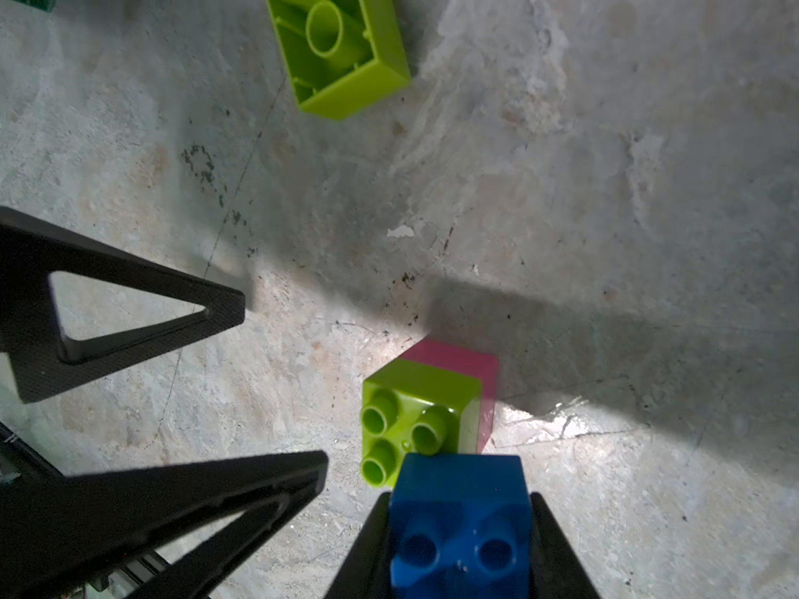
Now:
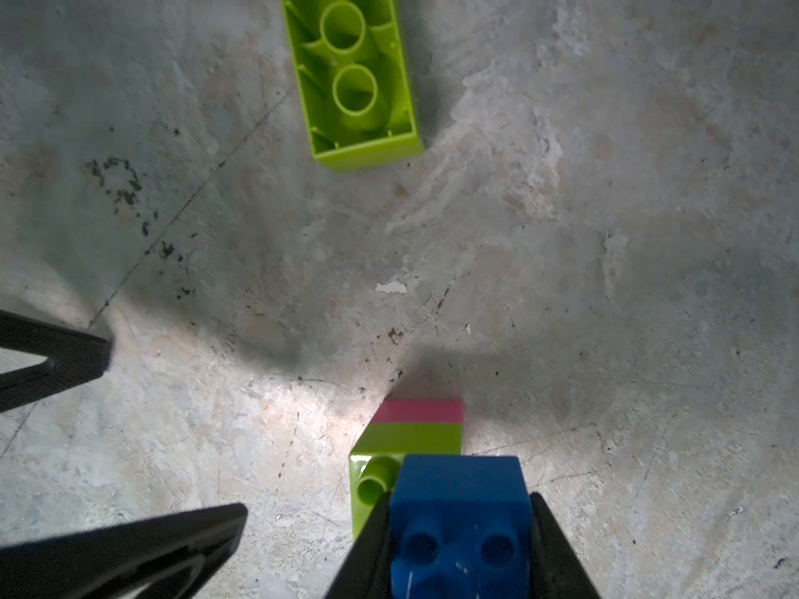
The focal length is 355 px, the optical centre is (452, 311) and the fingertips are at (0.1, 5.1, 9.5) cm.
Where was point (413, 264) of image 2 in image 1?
[417, 205]
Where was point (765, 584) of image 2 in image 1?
out of view
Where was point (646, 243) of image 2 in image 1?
[690, 140]
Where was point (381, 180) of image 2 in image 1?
[380, 121]
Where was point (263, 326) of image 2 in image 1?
[305, 277]
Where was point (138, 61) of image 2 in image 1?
[197, 57]
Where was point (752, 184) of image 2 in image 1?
out of view
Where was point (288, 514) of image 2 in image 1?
[343, 440]
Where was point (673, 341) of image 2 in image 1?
[736, 272]
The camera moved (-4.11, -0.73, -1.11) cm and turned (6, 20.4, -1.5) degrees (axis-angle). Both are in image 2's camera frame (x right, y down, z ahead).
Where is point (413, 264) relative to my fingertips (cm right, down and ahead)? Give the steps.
Same point in image 1: (417, 205)
Lens distortion: small
With the camera's turn undone = (417, 205) rotated by (-6, -20.4, 1.5) degrees = (284, 233)
Shift in x = 284 - 413 = -129 px
Pixels from centre = 284 - 452 = -168 px
Depth = (focal length * move right - pixels from centre * move ahead) / shift = (355 * (-4.11) - (-168) * (-1.11)) / (-129) = (-1459.05 - 186.48) / (-129) = -1645.53 / (-129) = 12.8 cm
Right of the camera = (x - centre x) * depth / focal length = (413 - 452) * 12.8 / 355 = -1.4 cm
Down from the camera = (y - centre y) * depth / focal length = (264 - 311) * 12.8 / 355 = -1.7 cm
From the fingertips = (right, down, depth) - fingertips = (-1.4, -1.7, 12.8) - (0.1, 5.1, 9.5) = (-1.5, -6.8, 3.3) cm
Between the fingers? no
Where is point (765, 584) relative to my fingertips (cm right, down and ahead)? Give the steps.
Same point in image 1: out of view, so can't triangulate
Estimated depth ≈ 14.0 cm
Right of the camera ≈ 12.4 cm
Down from the camera ≈ 10.1 cm
From the fingertips = (right, down, depth) - fingertips = (12.4, 10.1, 14.0) - (0.1, 5.1, 9.5) = (12.3, 5.0, 4.5) cm
Between the fingers? no
